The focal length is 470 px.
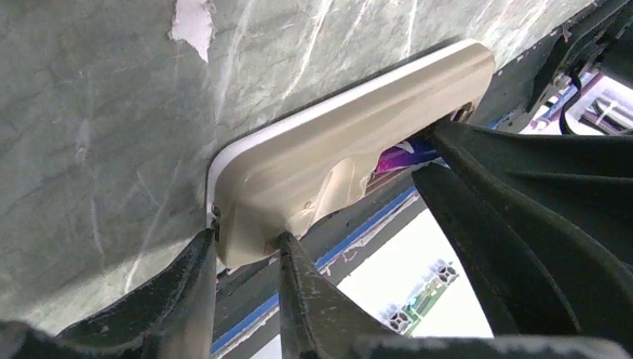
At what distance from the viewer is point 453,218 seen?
173 mm

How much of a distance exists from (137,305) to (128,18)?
0.05 m

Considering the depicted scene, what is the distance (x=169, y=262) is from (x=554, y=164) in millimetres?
134

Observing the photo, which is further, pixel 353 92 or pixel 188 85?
pixel 353 92

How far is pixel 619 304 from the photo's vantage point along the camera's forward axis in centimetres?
10.6

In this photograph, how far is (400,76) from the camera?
16.6 cm

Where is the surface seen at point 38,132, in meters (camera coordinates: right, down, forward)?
(-0.053, -0.009, 0.084)

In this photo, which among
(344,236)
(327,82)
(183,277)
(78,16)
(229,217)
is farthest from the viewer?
(344,236)

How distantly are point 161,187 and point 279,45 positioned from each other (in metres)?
0.05

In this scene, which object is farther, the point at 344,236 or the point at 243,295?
the point at 344,236

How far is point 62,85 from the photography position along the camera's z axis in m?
0.08

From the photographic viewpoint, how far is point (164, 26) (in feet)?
0.30

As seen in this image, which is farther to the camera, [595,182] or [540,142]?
[540,142]

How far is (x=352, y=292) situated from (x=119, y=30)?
0.33m

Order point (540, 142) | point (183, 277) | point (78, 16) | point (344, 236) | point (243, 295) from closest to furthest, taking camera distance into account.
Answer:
point (78, 16) < point (183, 277) < point (540, 142) < point (243, 295) < point (344, 236)

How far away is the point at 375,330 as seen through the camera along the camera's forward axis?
7.6cm

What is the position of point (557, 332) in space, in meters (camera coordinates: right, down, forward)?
(0.069, 0.044, 0.139)

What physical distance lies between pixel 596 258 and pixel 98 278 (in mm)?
128

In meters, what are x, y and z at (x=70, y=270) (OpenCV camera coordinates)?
(-0.065, 0.024, 0.116)

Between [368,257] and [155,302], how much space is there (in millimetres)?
253

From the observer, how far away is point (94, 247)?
0.12 m

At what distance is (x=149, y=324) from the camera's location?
0.248 feet

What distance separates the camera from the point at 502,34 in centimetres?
24.0
